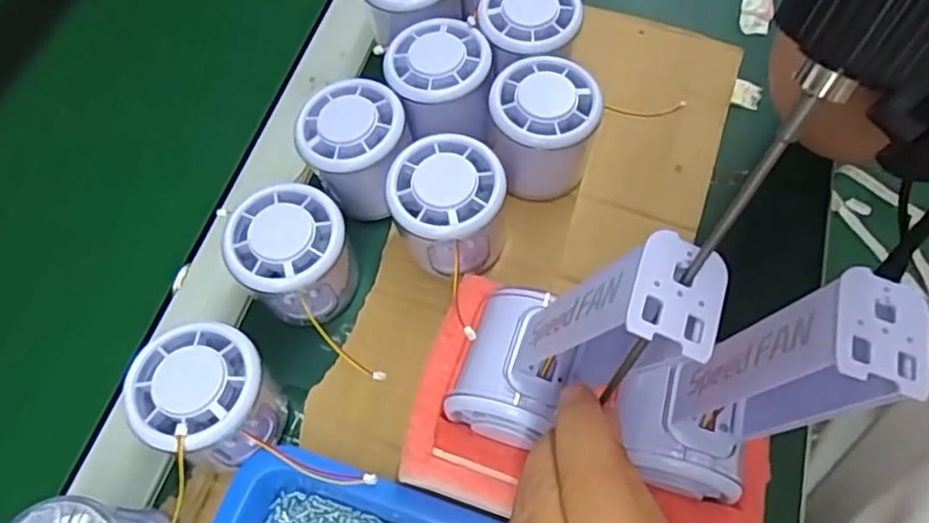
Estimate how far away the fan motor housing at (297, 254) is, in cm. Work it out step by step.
Edges: (289, 183), (289, 324)
Real size ≈ 7.2 cm
Apparent size = 324 − 183 = 141 px
Focal length ≈ 660 px
Distance from the camera = focal length × real size ÷ apparent size = 660 × 7.2 ÷ 141 = 33.7 cm
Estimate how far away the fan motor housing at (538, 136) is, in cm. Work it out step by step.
Edges: (546, 55), (546, 200)
Real size ≈ 7.9 cm
Apparent size = 200 − 55 = 145 px
Distance from the camera = focal length × real size ÷ apparent size = 660 × 7.9 ÷ 145 = 36.0 cm
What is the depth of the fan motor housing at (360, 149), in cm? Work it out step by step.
Edges: (355, 78), (356, 220)
Real size ≈ 7.7 cm
Apparent size = √((356 − 355)² + (220 − 78)²) = 142 px
Distance from the camera = focal length × real size ÷ apparent size = 660 × 7.7 ÷ 142 = 35.8 cm
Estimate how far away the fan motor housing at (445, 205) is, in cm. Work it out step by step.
Edges: (445, 133), (445, 277)
Real size ≈ 7.4 cm
Apparent size = 277 − 133 = 144 px
Distance from the camera = focal length × real size ÷ apparent size = 660 × 7.4 ÷ 144 = 33.9 cm
